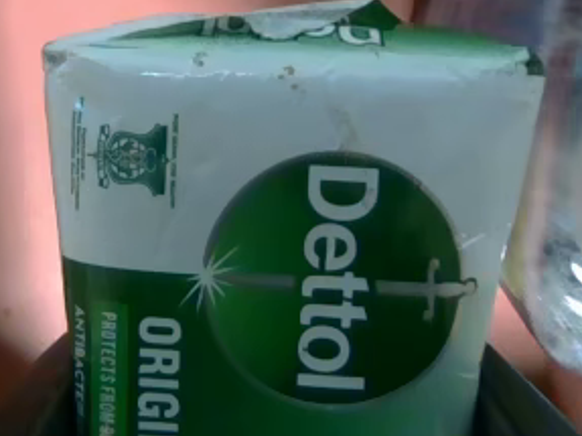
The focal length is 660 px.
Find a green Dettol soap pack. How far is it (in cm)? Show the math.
Pixel: (291, 142)
Opposite edges: (63, 257), (501, 257)
Size in pixels = 501 - 63 = 438 px
True size ~ 4.5 cm
Depth = focal length * true size / size in pixels = 660 * 4.5 / 438 = 6.8 cm
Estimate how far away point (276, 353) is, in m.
0.07
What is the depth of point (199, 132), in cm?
6.4
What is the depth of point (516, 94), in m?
0.06
